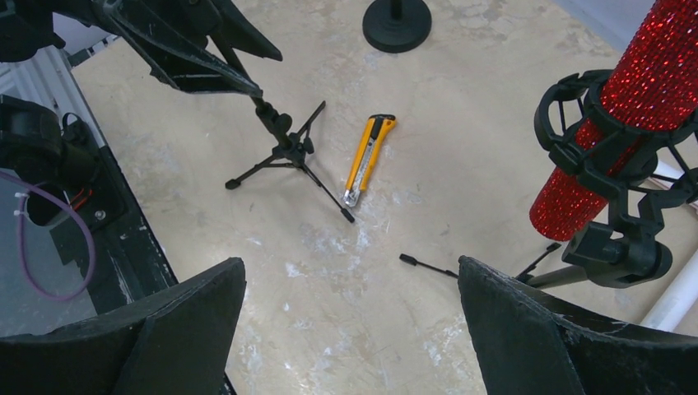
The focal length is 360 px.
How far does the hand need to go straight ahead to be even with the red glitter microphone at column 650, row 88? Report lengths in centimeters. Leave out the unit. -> 6.6
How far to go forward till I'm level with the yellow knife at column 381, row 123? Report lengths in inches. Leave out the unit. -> 13.6
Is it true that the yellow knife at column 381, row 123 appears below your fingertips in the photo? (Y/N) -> N
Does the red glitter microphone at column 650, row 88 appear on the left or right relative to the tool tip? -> right
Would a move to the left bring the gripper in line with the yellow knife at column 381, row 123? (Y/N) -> N
